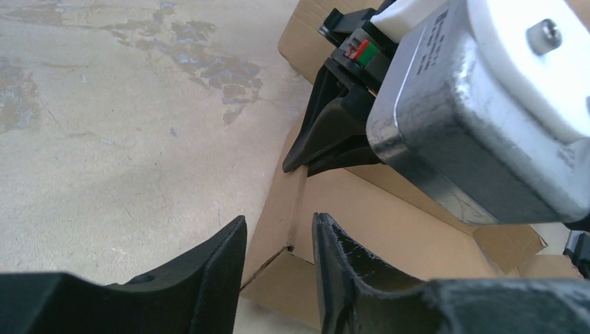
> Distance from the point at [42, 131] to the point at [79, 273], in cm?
Straight line: 11.8 centimetres.
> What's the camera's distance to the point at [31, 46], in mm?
Roughly 264 millimetres from the viewpoint.
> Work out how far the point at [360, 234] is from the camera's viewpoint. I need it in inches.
That's 11.6 inches.
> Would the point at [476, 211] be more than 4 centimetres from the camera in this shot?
yes
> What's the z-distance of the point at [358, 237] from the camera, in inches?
Roughly 11.4 inches from the viewpoint.
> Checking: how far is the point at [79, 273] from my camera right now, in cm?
The camera is 18.8 centimetres from the point at [79, 273].
